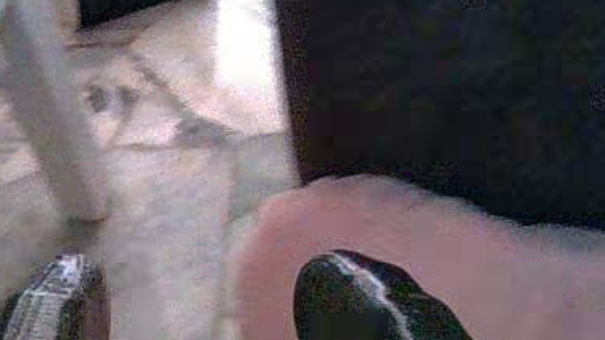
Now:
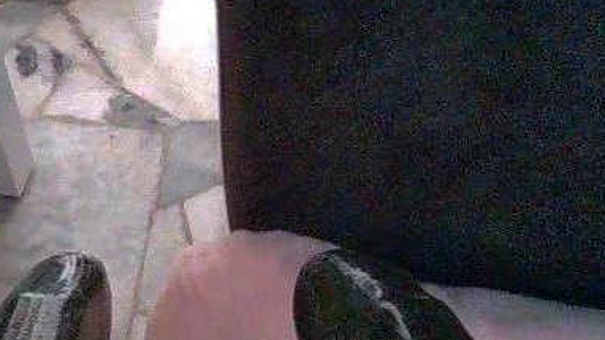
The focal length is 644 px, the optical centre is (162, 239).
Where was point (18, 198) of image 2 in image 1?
[101, 222]
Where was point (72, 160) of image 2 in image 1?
[147, 183]
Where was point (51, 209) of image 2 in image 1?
[132, 228]
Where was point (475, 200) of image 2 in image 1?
[529, 139]
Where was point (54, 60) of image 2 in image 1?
[122, 96]
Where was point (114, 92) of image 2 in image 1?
[181, 117]
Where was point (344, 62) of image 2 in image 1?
[386, 23]
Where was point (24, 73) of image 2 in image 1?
[96, 110]
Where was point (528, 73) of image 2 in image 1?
[554, 6]
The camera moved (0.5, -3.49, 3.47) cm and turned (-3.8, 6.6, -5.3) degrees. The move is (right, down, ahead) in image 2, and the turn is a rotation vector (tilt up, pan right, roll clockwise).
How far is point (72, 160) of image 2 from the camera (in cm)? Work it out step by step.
Same point in image 1: (147, 183)
Lens distortion: small
Without the rotation = (147, 183) rotated by (3.8, -6.6, 5.3) degrees = (79, 134)
Disparity in y = 134 - 160 = -26 px
Pixels from centre = 134 - 239 = -105 px
Depth = (focal length · move down - pixels from centre · move ahead) / disparity = (644 · (-3.49) - (-105) · 3.47) / (-26) = (-2247.56 - (-364.35)) / (-26) = -1883.21 / (-26) = 72.4 cm
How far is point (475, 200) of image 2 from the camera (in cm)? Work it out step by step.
Same point in image 1: (529, 139)
Lens distortion: small
Without the rotation = (529, 139) rotated by (3.8, -6.6, 5.3) degrees = (449, 131)
Disparity in y = 131 - 200 = -69 px
Pixels from centre = 131 - 239 = -108 px
Depth = (focal length · move down - pixels from centre · move ahead) / disparity = (644 · (-3.49) - (-108) · 3.47) / (-69) = (-2247.56 - (-374.76)) / (-69) = -1872.8 / (-69) = 27.1 cm
